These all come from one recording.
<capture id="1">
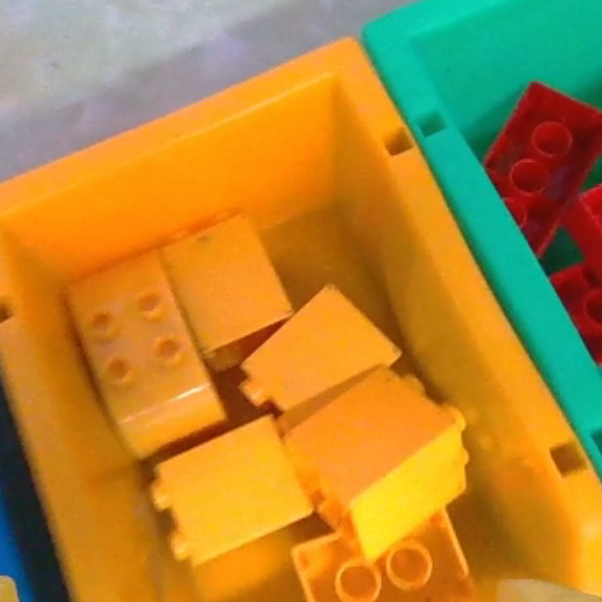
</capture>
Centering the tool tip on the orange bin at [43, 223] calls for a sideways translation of 2.4 in left.
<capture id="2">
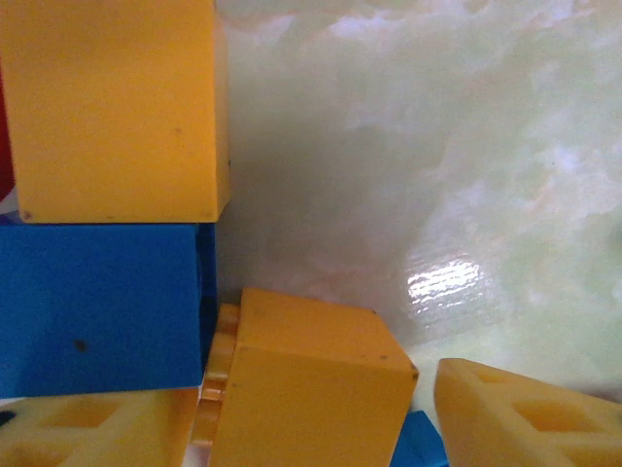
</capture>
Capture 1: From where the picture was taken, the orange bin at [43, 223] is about 7.6 in away.
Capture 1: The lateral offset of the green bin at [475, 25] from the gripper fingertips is 2.3 in right.
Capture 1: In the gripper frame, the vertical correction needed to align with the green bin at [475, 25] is 2.3 in up.
